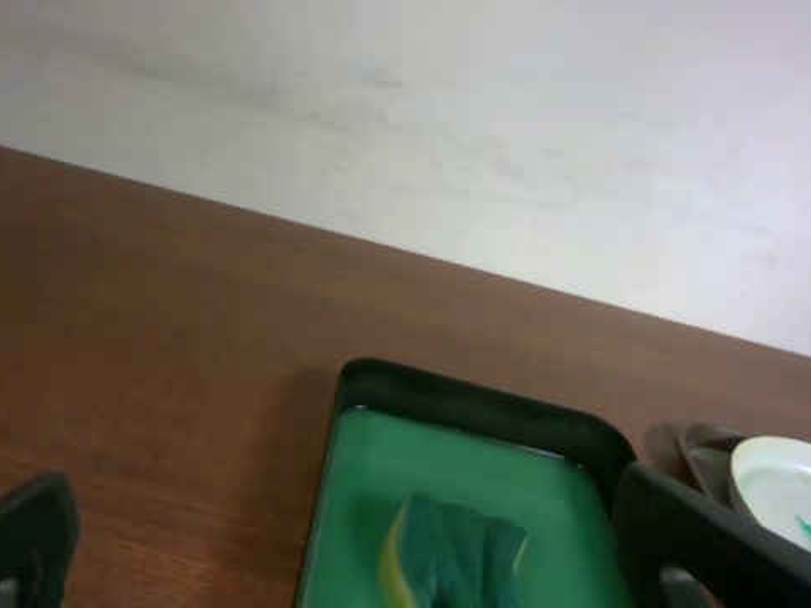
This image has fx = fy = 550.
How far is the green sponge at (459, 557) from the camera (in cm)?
26.5
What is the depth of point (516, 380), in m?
0.458
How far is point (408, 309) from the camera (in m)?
0.518
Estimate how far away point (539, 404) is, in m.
0.363
